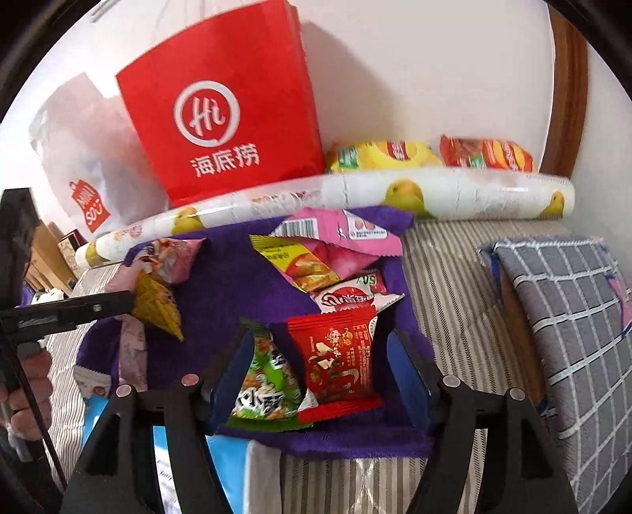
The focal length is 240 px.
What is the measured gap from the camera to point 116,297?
140 mm

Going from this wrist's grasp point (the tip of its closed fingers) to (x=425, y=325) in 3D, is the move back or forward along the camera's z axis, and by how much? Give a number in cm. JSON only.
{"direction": "forward", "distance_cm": 5.6}

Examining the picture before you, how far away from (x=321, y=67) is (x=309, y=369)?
36.3 cm

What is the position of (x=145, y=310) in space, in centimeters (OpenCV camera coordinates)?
(-15.8, 3.8, 17.6)

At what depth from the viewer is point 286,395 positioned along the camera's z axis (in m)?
0.135

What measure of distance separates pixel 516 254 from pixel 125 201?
49.3cm

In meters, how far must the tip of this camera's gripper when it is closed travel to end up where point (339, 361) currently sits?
0.021

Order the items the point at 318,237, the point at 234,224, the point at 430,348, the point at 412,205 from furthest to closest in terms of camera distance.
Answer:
the point at 234,224, the point at 412,205, the point at 318,237, the point at 430,348

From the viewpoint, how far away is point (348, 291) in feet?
0.612

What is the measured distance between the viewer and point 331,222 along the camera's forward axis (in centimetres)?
17.4

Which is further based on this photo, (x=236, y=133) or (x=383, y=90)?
(x=383, y=90)

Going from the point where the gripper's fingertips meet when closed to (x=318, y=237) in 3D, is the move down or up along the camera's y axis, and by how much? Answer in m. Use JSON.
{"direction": "up", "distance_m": 0.058}

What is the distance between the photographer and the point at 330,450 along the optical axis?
107 mm

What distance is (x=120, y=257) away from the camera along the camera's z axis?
289 mm

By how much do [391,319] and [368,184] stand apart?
0.452ft

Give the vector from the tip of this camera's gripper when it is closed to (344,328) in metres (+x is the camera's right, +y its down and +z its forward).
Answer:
(0.013, -0.001, 0.015)

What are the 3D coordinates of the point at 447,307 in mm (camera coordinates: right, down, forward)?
(111, 34, 192)

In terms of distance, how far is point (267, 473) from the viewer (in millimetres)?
98

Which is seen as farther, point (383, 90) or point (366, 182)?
point (383, 90)

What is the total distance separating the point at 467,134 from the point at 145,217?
0.543 metres

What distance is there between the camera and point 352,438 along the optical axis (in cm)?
10.8

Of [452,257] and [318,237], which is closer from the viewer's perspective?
[318,237]

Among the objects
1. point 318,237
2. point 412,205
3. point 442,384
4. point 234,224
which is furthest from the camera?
point 234,224

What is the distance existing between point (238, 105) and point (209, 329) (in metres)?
0.229

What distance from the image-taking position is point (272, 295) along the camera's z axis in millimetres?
220

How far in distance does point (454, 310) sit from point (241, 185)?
277 mm

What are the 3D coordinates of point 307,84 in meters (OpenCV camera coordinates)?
(-0.016, -0.217, 0.227)
